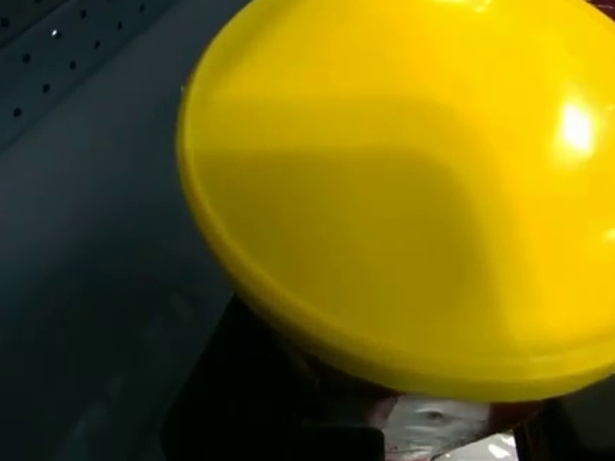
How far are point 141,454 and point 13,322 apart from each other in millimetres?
96

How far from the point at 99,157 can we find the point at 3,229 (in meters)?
0.066

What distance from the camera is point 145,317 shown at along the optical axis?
0.253 meters

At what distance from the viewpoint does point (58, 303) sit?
0.257 metres

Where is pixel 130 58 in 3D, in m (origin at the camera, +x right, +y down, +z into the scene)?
(-0.129, -0.127, 0.355)

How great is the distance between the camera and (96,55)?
0.340 metres

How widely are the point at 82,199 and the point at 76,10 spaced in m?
0.131

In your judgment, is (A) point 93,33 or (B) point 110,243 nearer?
(B) point 110,243

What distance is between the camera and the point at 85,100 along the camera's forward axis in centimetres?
32.9

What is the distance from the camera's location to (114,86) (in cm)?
33.7

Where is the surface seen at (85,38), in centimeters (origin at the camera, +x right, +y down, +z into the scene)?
(-15.0, -13.1, 33.0)

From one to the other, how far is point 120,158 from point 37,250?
0.072 metres

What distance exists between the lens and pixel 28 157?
0.303 metres

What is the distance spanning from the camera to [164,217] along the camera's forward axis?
28.4 cm

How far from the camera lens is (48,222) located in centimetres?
28.0

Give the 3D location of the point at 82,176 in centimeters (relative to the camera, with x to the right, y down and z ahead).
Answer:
(-13.5, -3.3, 29.6)

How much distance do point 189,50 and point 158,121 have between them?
0.078m

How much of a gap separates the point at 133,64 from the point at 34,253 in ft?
0.518

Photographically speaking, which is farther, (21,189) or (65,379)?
(21,189)

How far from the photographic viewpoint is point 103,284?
262 mm

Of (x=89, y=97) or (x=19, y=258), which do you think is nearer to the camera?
(x=19, y=258)
